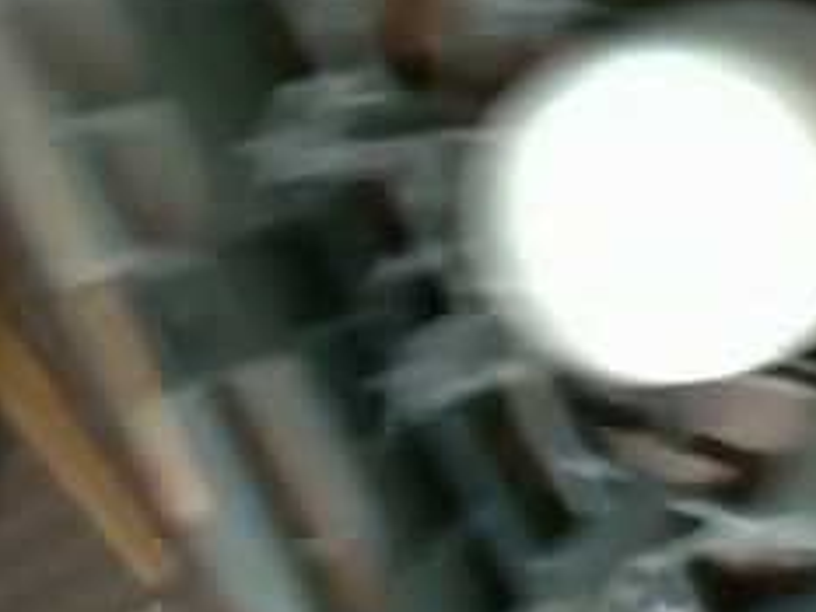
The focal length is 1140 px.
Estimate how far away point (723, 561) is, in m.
0.290
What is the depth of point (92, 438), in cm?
38.4
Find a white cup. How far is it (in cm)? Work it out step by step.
Location: (684, 208)
Edge pixels: (656, 17), (734, 376)
Size in pixels = sqrt((734 - 656)^2 + (376 - 17)^2) = 367 px
Physical size: about 6.1 cm
Depth = focal length * physical size / size in pixels = 1140 * 6.1 / 367 = 18.9 cm
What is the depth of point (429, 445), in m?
0.304
